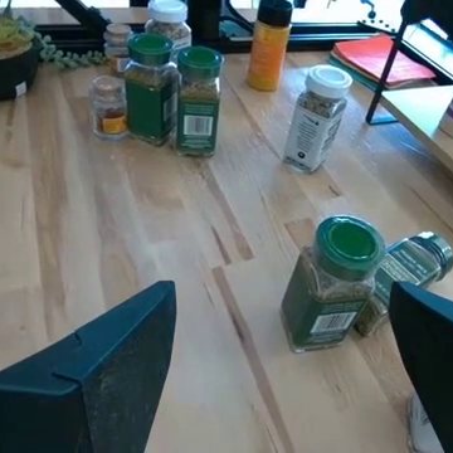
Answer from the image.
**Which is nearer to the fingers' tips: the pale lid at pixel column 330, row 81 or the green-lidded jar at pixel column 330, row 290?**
the green-lidded jar

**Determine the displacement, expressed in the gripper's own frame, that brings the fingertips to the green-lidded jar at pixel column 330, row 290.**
right: 0.041 m, down: 0.070 m, forward: 0.130 m

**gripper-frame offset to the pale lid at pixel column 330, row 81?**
right: 0.070 m, up: 0.051 m, forward: 0.327 m

